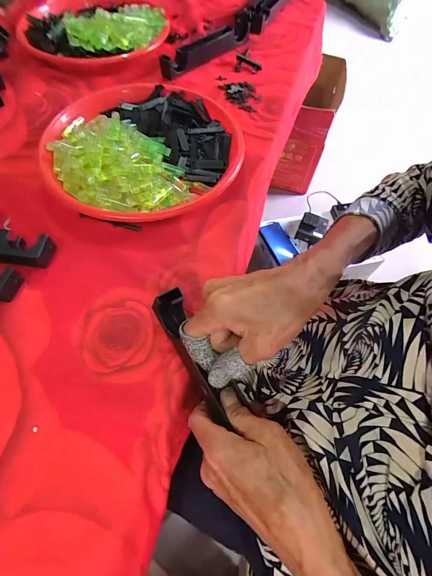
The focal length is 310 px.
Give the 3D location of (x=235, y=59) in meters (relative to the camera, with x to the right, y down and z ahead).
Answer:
(0.034, -0.394, 0.533)

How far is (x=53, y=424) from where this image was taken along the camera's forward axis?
10.55 inches

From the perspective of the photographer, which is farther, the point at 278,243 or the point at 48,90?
the point at 278,243

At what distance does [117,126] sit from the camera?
1.302 ft

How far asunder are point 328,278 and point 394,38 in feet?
8.31

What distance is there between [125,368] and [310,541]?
19.1 centimetres

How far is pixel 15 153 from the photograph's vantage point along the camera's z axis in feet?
1.36

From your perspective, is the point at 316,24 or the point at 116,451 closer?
the point at 116,451

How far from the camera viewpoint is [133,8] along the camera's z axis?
52.7 centimetres

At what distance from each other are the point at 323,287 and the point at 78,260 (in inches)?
9.86

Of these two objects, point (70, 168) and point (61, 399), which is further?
point (70, 168)

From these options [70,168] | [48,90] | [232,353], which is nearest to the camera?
[232,353]

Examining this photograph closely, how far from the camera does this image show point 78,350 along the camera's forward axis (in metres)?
0.29

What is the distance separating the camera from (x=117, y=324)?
0.31m

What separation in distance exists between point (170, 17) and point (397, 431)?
0.79m

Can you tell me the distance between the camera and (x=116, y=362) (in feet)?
0.95

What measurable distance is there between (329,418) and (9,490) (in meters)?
0.26

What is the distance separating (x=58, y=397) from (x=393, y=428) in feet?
0.90

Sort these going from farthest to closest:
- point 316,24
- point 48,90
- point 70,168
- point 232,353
point 316,24, point 48,90, point 70,168, point 232,353

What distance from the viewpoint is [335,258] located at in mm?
251

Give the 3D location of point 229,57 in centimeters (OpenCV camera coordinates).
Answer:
(2.3, -40.1, 53.9)

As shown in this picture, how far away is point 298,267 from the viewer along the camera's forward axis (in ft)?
0.81

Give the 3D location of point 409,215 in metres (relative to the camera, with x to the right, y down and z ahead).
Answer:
(0.195, -0.073, 0.313)
